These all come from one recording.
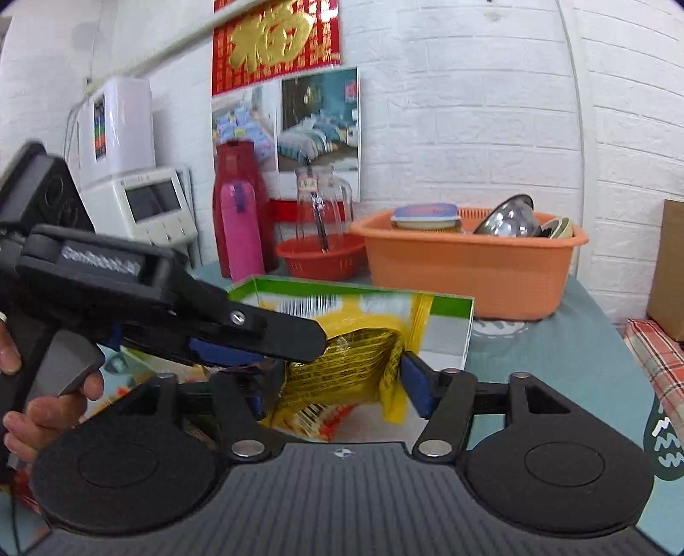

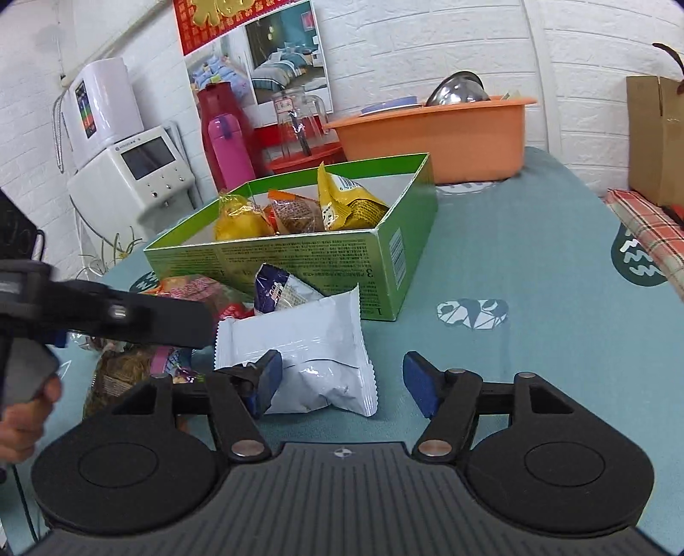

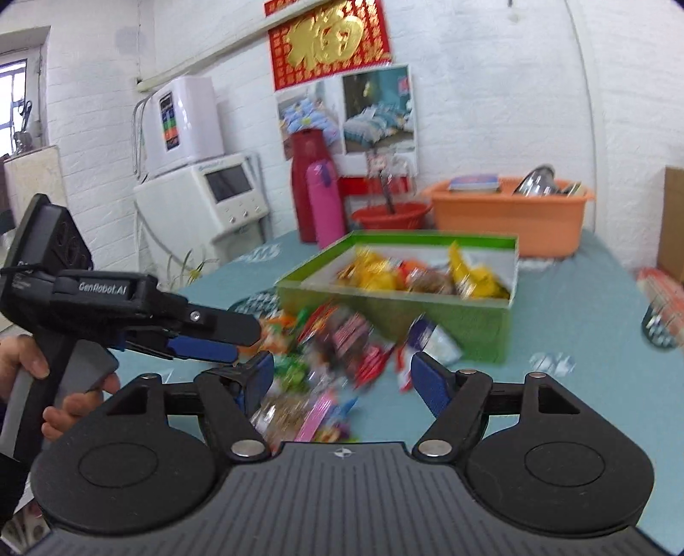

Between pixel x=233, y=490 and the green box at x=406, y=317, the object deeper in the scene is the green box at x=406, y=317.
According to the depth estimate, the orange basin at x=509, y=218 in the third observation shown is 44.0 cm from the camera.
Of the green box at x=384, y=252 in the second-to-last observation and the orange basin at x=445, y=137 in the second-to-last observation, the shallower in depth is the green box.
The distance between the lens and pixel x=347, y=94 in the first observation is 52.9 cm.
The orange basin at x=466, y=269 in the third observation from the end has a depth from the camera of 33.6 cm.
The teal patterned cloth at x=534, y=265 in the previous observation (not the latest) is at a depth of 21.5 cm.
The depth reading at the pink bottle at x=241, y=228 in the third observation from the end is 50.0 cm.
